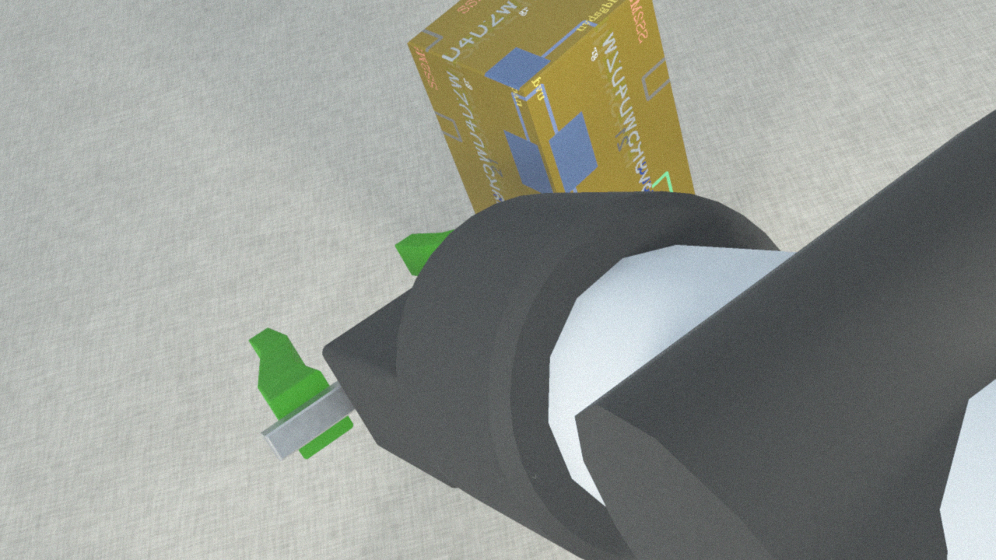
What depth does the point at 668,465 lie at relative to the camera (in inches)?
5.77

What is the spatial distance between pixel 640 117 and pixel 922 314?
0.37 meters

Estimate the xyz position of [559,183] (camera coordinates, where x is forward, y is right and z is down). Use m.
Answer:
(0.489, 0.024, -0.038)

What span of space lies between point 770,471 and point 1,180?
81.9cm

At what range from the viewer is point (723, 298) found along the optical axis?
0.19 meters

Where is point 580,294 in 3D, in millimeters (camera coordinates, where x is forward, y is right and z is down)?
(226, 15, 3)

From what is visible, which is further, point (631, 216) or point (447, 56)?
point (447, 56)

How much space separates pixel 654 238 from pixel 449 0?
0.66m

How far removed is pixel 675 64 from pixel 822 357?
616mm

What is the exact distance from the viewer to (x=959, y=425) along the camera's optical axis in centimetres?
13.8

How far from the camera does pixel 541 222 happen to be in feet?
0.79

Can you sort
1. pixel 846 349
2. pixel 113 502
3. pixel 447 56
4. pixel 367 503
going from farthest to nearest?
pixel 113 502, pixel 367 503, pixel 447 56, pixel 846 349

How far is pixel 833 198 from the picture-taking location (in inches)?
24.94

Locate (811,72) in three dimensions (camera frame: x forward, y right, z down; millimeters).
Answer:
(704, 178, -118)

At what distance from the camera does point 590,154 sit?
1.624 feet

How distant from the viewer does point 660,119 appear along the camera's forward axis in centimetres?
51.8

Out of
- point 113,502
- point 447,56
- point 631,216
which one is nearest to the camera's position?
point 631,216

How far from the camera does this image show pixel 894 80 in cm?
68.1

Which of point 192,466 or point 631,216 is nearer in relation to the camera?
point 631,216

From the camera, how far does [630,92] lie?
0.50 m
